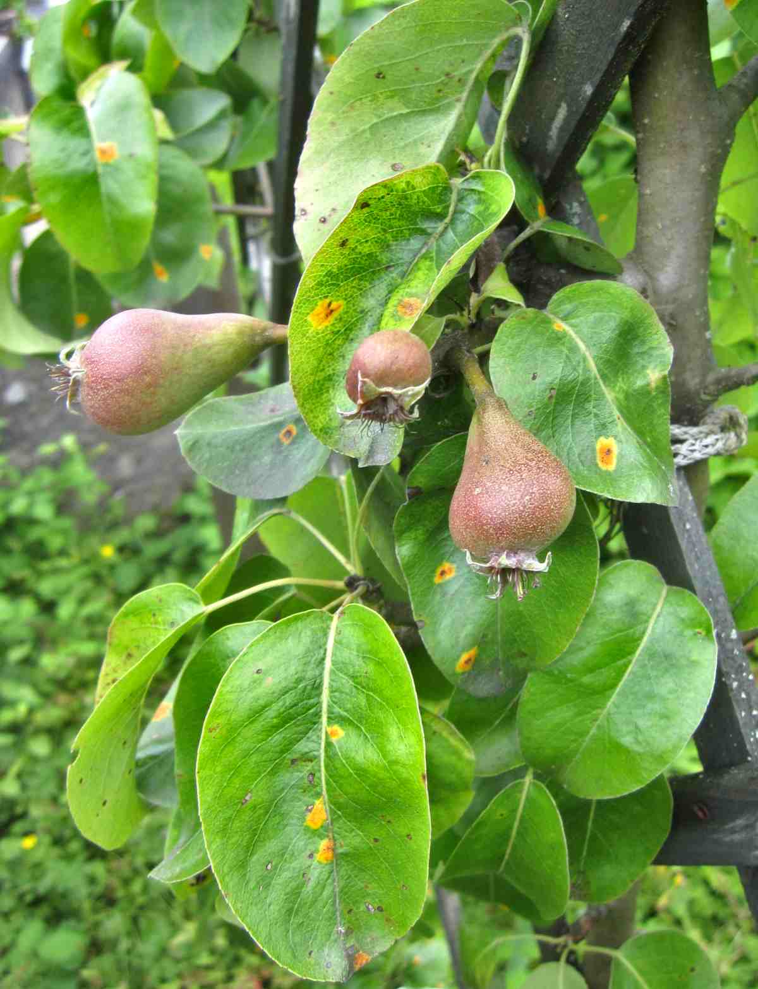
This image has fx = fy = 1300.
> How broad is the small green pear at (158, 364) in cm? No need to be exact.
2 cm
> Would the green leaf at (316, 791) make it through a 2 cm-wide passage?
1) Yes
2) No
2
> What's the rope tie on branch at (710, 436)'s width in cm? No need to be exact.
1 cm
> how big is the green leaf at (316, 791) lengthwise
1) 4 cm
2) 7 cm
2
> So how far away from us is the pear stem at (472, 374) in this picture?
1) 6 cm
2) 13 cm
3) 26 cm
3
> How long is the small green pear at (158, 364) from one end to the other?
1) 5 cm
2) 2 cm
1
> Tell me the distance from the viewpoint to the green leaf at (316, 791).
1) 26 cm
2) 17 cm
1
